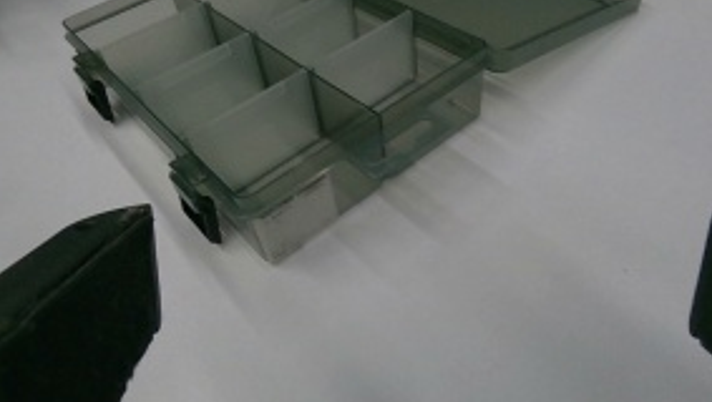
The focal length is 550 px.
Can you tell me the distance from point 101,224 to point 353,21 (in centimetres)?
25.1

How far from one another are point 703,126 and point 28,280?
267 millimetres

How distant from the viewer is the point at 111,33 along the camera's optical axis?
31.6cm

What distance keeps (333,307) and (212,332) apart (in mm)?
46

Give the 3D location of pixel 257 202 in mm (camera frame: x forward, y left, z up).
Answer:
(193, 34, 0)

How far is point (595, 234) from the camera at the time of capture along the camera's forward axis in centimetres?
21.2

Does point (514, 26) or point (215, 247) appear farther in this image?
point (514, 26)

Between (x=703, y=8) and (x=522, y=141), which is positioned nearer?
(x=522, y=141)

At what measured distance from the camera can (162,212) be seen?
251 millimetres

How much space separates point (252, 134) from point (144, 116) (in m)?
0.048

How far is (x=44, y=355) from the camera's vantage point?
6.3 cm

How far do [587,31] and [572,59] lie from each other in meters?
0.019

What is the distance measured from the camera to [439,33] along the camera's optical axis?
0.842ft

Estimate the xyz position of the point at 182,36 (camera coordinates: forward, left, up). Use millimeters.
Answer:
(297, 95, 90)

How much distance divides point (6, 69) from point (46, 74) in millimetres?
33

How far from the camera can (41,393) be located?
0.063 meters

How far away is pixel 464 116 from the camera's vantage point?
256mm

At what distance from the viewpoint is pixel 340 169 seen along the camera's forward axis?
0.697 feet

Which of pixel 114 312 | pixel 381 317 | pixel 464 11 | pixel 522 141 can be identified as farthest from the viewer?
pixel 464 11

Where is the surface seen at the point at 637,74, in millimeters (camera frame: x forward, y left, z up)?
(273, -144, 65)

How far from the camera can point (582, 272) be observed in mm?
201

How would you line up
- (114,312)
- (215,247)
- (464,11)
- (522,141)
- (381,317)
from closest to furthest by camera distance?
(114,312) → (381,317) → (215,247) → (522,141) → (464,11)

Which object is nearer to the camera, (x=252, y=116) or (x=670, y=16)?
(x=252, y=116)
